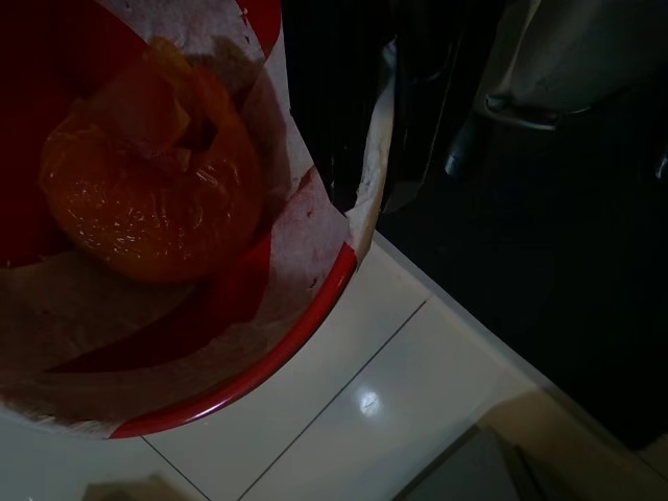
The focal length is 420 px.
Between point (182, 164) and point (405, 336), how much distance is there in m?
0.582

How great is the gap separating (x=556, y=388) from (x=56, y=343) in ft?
2.362

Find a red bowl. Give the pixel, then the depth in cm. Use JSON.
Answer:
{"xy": [252, 376], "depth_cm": 11.9}

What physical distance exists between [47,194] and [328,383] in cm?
62.2

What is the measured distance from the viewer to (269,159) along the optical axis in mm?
194

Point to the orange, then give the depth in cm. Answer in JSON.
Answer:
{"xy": [147, 205], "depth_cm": 16.2}

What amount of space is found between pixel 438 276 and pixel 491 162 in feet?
0.634

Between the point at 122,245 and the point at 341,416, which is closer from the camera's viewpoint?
the point at 122,245

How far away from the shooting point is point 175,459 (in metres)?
0.791

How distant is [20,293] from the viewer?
0.190m

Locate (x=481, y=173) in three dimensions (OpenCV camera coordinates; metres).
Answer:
(0.227, -0.129, 0.635)

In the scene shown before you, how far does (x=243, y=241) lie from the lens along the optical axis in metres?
0.186

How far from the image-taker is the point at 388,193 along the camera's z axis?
83mm

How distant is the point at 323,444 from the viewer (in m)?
0.746

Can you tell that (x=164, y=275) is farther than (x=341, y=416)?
No

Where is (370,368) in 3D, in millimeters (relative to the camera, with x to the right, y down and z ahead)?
(62, 191, 711)

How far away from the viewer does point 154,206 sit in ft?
0.533

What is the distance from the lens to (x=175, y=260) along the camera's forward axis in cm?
17.0

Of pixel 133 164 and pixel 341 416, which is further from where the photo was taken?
pixel 341 416
